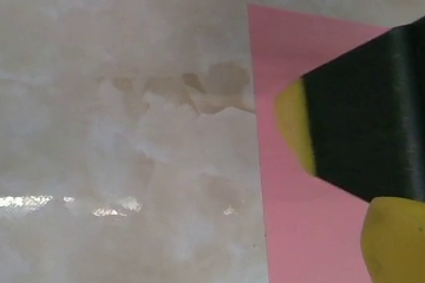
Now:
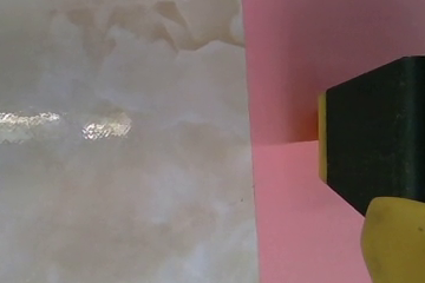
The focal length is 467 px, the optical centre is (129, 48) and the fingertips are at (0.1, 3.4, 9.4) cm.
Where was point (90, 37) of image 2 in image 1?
[129, 99]
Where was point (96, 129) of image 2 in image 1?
[133, 175]
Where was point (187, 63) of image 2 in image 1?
[207, 124]
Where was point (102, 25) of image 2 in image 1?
[139, 90]
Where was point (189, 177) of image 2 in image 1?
[209, 221]
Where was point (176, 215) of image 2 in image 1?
[198, 253]
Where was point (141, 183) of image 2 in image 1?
[168, 223]
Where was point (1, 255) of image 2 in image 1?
[54, 276]
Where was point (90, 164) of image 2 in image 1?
[127, 204]
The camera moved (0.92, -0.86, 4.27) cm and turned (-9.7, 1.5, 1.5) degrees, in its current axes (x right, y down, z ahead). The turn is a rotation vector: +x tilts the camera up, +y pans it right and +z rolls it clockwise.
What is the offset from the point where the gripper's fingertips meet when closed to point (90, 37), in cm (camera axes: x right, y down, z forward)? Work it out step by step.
In image 1: (129, 99)
Lens distortion: small
Without the rotation = (129, 99) rotated by (9.7, -1.5, -1.5) degrees = (117, 20)
Disparity in x = 117 - 90 = 27 px
Pixels from centre = 117 - 129 = -12 px
Depth = (focal length × move right - pixels from centre × move ahead) / disparity = (467 × 0.92 - (-12) × 4.27) / 27 = (429.64 - (-51.24)) / 27 = 480.88 / 27 = 17.8 cm
Right of the camera = (x - centre x) × depth / focal length = (90 - 129) × 17.8 / 467 = -1.5 cm
Down from the camera = (y - centre y) × depth / focal length = (37 - 48) × 17.8 / 467 = -0.4 cm
Offset = (right, down, depth) - fingertips = (-1.5, -0.4, 17.8) - (0.1, 3.4, 9.4) = (-1.6, -3.8, 8.4) cm
Between the fingers? no
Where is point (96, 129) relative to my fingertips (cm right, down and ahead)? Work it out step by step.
In image 1: (133, 175)
Lens distortion: small
Without the rotation = (133, 175) rotated by (9.7, -1.5, -1.5) degrees = (123, 93)
Disparity in y = 93 - 129 = -36 px
Pixels from centre = 93 - 48 = 45 px
Depth = (focal length × move down - pixels from centre × move ahead) / disparity = (467 × (-0.86) - 45 × 4.27) / (-36) = (-401.62 - 192.15) / (-36) = -593.77 / (-36) = 16.5 cm
Right of the camera = (x - centre x) × depth / focal length = (96 - 129) × 16.5 / 467 = -1.2 cm
Down from the camera = (y - centre y) × depth / focal length = (129 - 48) × 16.5 / 467 = 2.9 cm
Offset = (right, down, depth) - fingertips = (-1.2, 2.9, 16.5) - (0.1, 3.4, 9.4) = (-1.3, -0.5, 7.1) cm
Between the fingers? no
